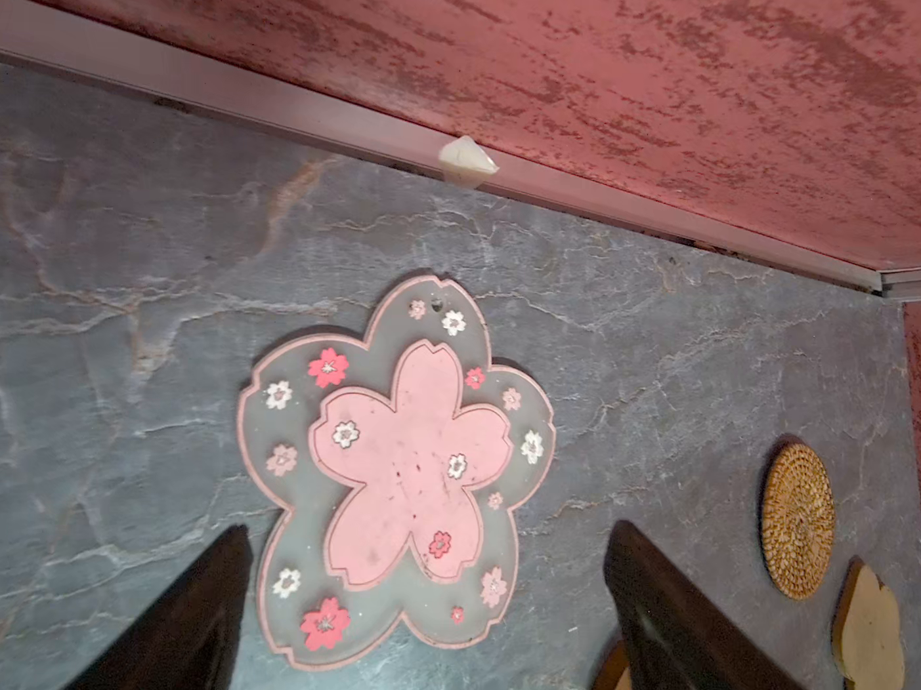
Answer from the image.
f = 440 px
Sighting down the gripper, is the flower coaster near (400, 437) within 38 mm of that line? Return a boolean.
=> false
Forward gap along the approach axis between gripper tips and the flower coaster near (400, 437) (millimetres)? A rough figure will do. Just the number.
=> 86
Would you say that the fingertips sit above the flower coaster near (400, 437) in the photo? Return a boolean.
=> false
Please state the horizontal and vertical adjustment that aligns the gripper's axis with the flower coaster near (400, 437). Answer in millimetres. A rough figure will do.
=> 12 to the left, 53 down
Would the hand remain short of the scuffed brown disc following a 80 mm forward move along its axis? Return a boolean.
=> true
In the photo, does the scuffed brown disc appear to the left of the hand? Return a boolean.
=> false
